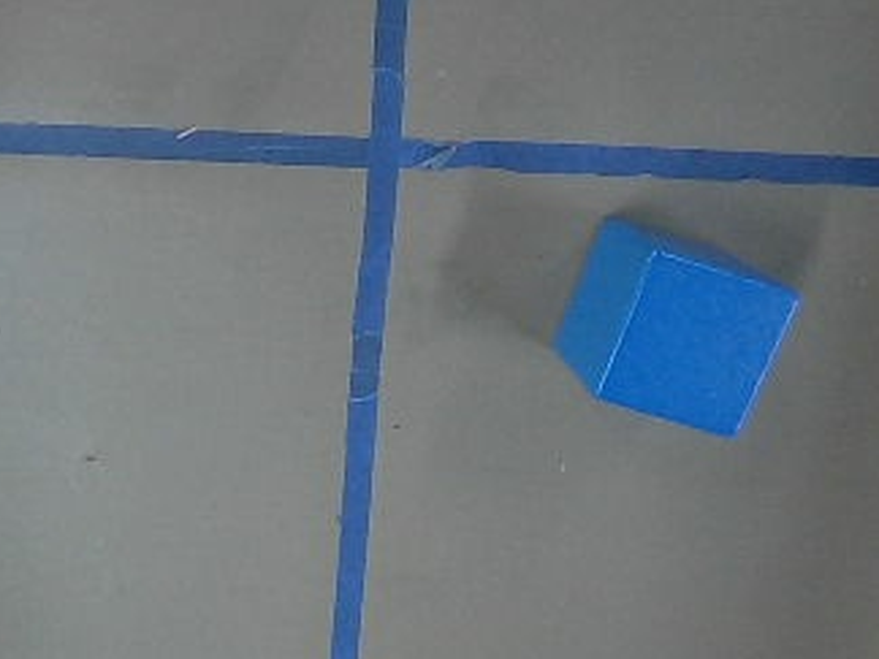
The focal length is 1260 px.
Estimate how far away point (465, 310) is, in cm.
42.4
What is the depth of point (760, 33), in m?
0.40
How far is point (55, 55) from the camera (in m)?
0.40
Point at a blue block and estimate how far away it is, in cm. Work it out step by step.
Pixel: (674, 329)
Opposite edges: (575, 290), (769, 368)
Apparent size = sqrt((769 - 575)^2 + (368 - 290)^2) = 209 px
Physical size: about 6.6 cm
Distance = focal length * physical size / apparent size = 1260 * 6.6 / 209 = 39.8 cm
